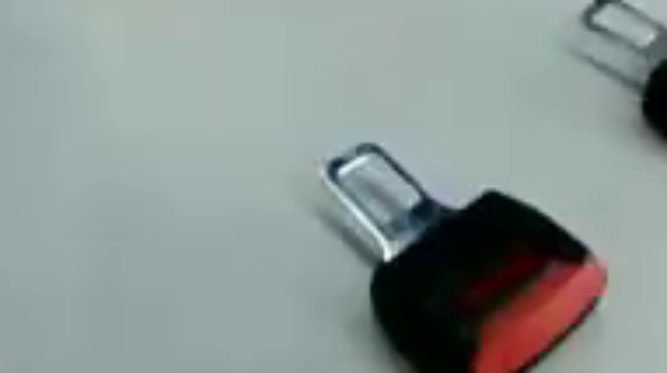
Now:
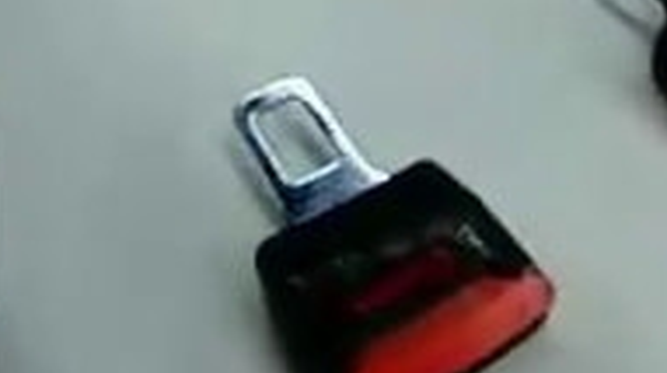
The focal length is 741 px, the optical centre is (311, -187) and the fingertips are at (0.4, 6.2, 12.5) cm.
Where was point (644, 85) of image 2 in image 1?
[639, 128]
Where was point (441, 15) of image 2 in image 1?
[466, 85]
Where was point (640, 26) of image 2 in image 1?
[630, 81]
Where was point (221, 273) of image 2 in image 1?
[324, 305]
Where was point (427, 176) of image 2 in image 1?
[496, 201]
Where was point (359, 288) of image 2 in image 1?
[461, 291]
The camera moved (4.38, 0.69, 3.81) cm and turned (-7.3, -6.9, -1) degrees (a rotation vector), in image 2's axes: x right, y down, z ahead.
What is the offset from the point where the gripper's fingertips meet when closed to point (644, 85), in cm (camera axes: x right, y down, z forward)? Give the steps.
Same point in image 1: (639, 128)
Lens distortion: too large to triangulate
Depth ~ 17.7 cm
Right of the camera ~ 9.0 cm
Down from the camera ~ 7.4 cm
Offset = (right, down, depth) - fingertips = (9.0, 7.4, 17.7) - (0.4, 6.2, 12.5) = (8.6, 1.2, 5.2) cm
If I closed now, would that point be between the fingertips? no
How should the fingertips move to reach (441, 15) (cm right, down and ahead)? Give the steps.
Same point in image 1: (466, 85)
Lens distortion: large, but it mostly cancels out here
Without the rotation = (466, 85) rotated by (7.3, 6.9, 1) degrees = (550, -8)
Disparity in x = 550 - 441 = 109 px
Pixels from centre = 550 - 311 = 239 px
Depth = (focal length * move right - pixels from centre * move ahead) / disparity = (741 * 4.38 - 239 * 3.81) / 109 = (3245.58 - 910.59) / 109 = 2334.99 / 109 = 21.4 cm
Right of the camera ~ 3.9 cm
Down from the camera ~ 6.1 cm
Offset = (right, down, depth) - fingertips = (3.9, 6.1, 21.4) - (0.4, 6.2, 12.5) = (3.5, -0.1, 8.9) cm
If I closed now, would that point be between the fingertips? no
